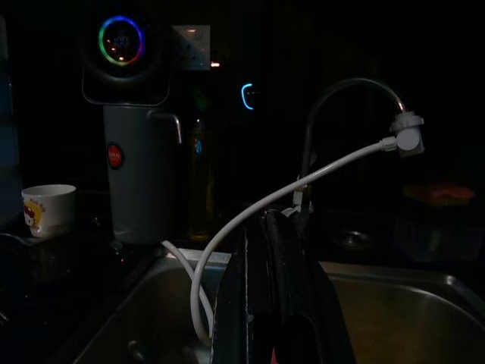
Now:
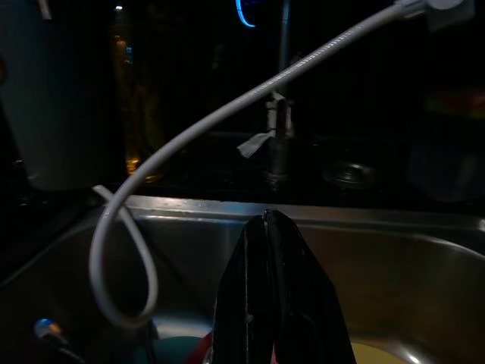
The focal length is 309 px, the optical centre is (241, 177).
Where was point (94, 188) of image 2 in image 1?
[162, 243]
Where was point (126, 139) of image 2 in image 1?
[189, 207]
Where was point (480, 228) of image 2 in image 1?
[447, 283]
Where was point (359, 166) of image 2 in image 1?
[358, 233]
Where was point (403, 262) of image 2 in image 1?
[393, 306]
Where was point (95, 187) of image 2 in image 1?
[163, 242]
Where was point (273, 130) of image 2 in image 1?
[298, 206]
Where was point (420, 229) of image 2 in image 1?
[403, 281]
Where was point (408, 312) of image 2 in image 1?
[398, 347]
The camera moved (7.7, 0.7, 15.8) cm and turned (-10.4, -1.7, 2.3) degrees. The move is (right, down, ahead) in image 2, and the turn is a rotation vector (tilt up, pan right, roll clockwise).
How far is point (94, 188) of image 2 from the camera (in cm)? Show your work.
Match in image 1: (162, 243)
Lens distortion: small
Corrected for the turn = (162, 243) rotated by (10.4, 1.7, -2.3) degrees = (175, 189)
Parallax in x = 175 − 94 = 81 px
Pixels from centre = 175 − 241 = -66 px
Depth = (focal length × move right − pixels from centre × move ahead) / parallax = (309 × 7.7 − (-66) × 15.8) / 81 = (2379.3 − (-1042.8)) / 81 = 3422.1 / 81 = 42.2 cm
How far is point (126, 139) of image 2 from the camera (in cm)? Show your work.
Match in image 1: (189, 207)
Lens distortion: small
Corrected for the turn = (189, 207) rotated by (10.4, 1.7, -2.3) degrees = (199, 153)
Parallax in x = 199 − 126 = 73 px
Pixels from centre = 199 − 241 = -42 px
Depth = (focal length × move right − pixels from centre × move ahead) / parallax = (309 × 7.7 − (-42) × 15.8) / 73 = (2379.3 − (-663.6)) / 73 = 3042.9 / 73 = 41.7 cm
